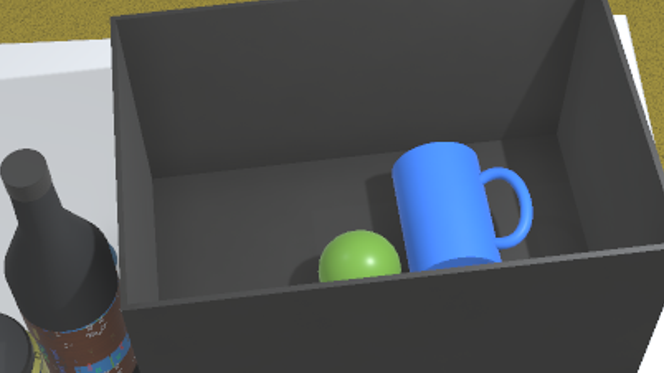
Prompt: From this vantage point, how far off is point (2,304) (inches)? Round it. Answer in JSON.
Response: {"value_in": 44}

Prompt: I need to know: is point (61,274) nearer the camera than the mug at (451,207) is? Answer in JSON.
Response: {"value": true}

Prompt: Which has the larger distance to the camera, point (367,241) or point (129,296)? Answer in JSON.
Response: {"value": "point (367,241)"}

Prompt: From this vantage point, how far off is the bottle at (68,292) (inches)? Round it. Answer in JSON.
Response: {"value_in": 35}

